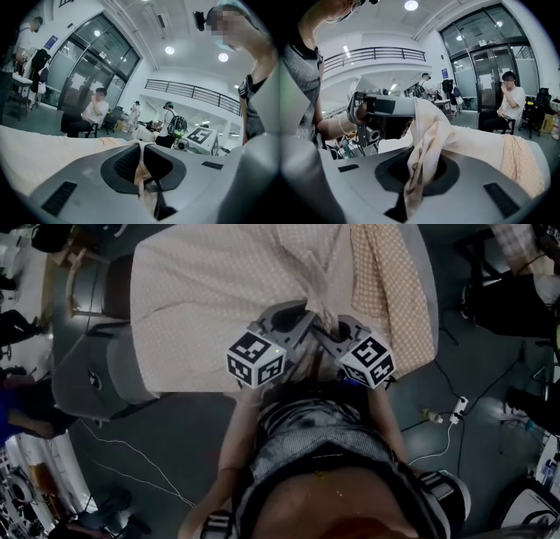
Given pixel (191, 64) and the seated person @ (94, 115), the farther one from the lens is pixel (191, 64).
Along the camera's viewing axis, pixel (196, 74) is 9.6ft out.
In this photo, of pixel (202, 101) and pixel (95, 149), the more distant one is pixel (202, 101).
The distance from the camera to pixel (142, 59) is 11.4ft.
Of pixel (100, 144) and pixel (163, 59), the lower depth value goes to pixel (100, 144).
